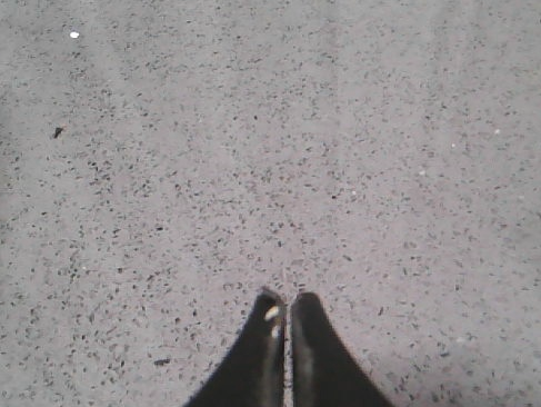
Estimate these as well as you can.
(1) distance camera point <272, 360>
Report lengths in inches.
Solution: 3.4 inches
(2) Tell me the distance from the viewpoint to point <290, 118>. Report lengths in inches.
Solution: 11.8 inches
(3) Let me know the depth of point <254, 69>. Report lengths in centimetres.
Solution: 33.1 centimetres
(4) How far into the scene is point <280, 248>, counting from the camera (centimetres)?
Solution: 24.7 centimetres
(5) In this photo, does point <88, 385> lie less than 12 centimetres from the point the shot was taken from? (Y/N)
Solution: N
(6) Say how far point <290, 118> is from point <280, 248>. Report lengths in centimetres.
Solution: 8.7 centimetres
